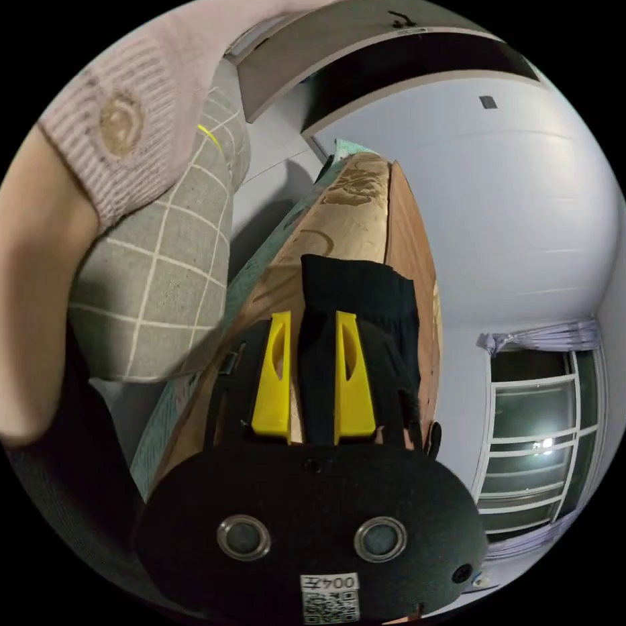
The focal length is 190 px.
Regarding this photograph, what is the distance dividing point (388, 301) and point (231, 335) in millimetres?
266

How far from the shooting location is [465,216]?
1412 millimetres

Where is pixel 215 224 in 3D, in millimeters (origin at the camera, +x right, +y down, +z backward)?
(-94, -87, -159)

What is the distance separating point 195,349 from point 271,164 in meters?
1.399

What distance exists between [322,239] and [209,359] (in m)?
0.292

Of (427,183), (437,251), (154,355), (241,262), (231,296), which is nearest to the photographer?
(154,355)

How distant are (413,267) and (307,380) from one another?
684 mm

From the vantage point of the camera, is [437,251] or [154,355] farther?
[437,251]

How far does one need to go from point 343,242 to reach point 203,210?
26.6 cm

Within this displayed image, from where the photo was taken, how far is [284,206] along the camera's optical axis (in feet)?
3.683

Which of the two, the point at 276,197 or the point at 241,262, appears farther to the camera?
the point at 276,197

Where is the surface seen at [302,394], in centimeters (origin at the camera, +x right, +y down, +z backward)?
(-1.1, 9.1, -20.0)

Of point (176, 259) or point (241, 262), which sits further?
point (241, 262)

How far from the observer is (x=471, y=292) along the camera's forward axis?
80.26 inches

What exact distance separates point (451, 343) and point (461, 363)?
378 millimetres

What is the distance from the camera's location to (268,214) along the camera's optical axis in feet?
3.361

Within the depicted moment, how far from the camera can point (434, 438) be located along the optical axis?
109.5 centimetres

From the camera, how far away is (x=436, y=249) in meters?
1.862

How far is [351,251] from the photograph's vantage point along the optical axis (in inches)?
13.37

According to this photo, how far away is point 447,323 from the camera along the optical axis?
2672 mm

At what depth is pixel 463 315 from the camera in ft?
7.843

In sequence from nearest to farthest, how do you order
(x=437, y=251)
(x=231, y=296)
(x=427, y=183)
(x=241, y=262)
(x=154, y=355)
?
(x=154, y=355) < (x=231, y=296) < (x=241, y=262) < (x=427, y=183) < (x=437, y=251)

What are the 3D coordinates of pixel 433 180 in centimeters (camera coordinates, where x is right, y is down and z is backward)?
(113.8, -125.8, -131.4)
